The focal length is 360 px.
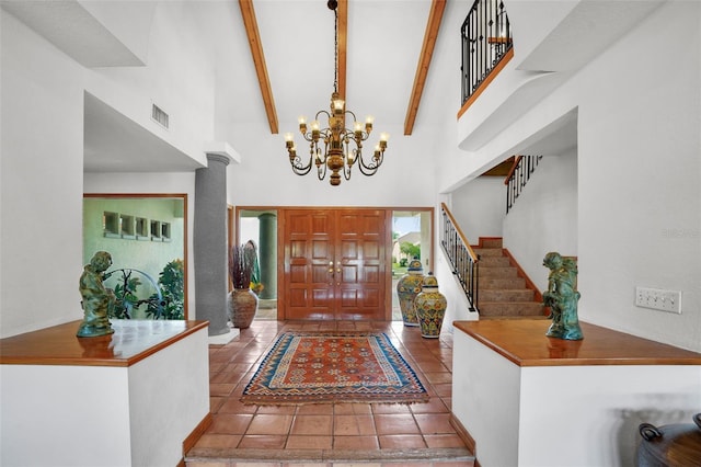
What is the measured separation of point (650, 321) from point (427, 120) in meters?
4.99

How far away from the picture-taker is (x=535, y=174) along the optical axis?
5.09 m

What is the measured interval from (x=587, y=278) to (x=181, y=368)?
2497 millimetres

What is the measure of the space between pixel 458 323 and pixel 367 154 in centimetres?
437

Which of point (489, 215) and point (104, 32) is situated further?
point (489, 215)

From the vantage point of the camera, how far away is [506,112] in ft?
9.75

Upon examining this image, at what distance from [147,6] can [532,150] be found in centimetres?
390

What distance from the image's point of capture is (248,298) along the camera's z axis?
536 centimetres

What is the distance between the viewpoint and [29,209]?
1.93 m

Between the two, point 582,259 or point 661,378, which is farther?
point 582,259

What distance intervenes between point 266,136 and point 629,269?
5.55 metres

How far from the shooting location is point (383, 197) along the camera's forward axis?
6.26 meters

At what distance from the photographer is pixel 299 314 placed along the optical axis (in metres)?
6.20

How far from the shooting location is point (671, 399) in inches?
61.3

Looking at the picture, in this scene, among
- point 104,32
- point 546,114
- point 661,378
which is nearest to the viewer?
point 661,378

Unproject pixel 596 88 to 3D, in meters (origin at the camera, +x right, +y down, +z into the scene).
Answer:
(1.47, -0.87, 2.14)

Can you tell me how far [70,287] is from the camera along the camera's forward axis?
7.21ft

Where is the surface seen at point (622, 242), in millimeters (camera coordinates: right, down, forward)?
(1477, 51, 1936)

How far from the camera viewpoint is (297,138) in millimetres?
6184

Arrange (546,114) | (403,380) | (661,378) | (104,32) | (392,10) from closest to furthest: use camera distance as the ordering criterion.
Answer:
(661,378)
(104,32)
(546,114)
(403,380)
(392,10)

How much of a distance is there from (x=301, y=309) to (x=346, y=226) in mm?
1646

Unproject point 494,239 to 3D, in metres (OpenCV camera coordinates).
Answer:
(2.51, 0.11, 6.22)

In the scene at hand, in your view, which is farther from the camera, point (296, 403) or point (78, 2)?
point (296, 403)
